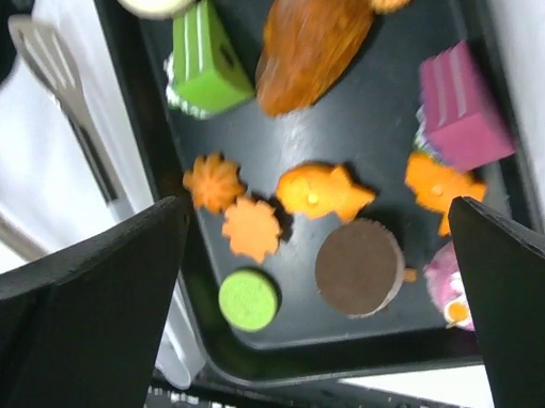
Consider two statements: the brown cake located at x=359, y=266 is to the right of the green disc, and the brown cake is to the left of the green disc. Which statement holds, the second claim or the first claim?
(a) the second claim (b) the first claim
Answer:
b
Suppose the image is mirrored across its horizontal midline. Is the brown cake then right or left of centre?
(a) left (b) right
Answer:
b
